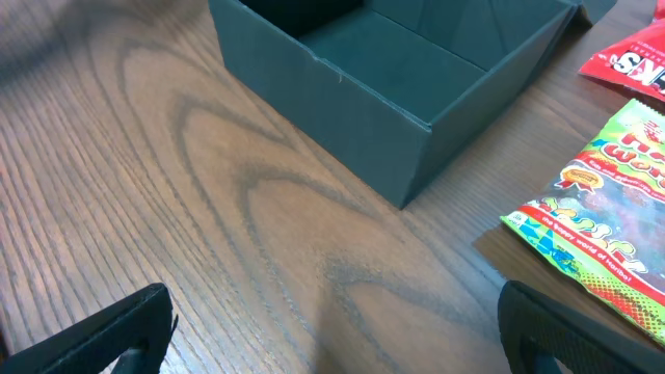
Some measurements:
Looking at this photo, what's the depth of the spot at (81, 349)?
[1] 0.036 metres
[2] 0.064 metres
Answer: 2
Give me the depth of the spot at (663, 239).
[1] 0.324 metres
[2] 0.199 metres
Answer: 2
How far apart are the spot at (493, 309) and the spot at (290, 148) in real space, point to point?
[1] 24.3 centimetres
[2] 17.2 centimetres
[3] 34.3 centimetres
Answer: 2
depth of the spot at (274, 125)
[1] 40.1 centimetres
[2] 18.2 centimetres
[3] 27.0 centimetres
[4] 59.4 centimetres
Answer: 3
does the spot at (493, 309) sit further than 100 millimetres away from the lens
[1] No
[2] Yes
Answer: 2
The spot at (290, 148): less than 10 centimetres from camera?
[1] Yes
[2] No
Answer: 2
